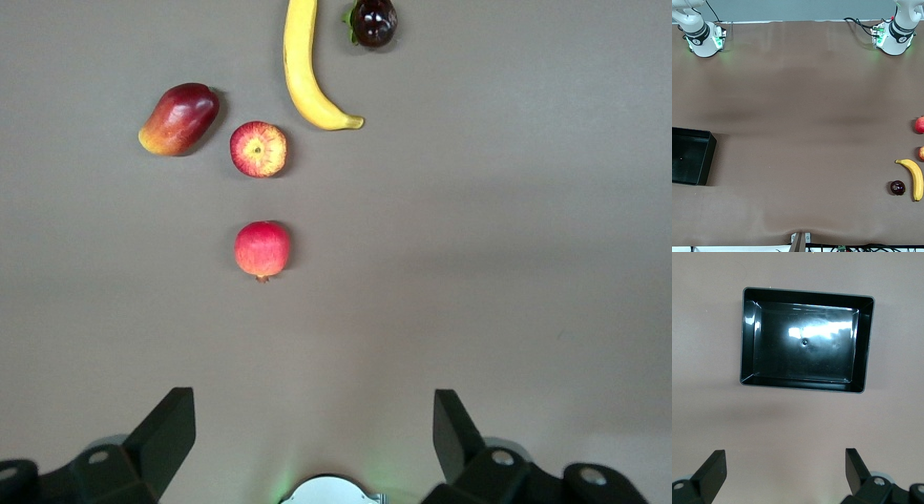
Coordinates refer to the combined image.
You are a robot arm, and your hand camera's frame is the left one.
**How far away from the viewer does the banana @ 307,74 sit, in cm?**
Roughly 52.4 cm

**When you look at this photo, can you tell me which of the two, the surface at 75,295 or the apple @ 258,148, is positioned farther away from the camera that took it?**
The surface at 75,295

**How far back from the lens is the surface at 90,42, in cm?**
Roughly 55.4 cm

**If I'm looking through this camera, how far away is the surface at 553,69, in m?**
Roughly 0.546 m

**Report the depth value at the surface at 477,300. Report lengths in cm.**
Roughly 63.4 cm

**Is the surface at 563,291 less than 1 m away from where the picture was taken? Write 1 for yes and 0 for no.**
1

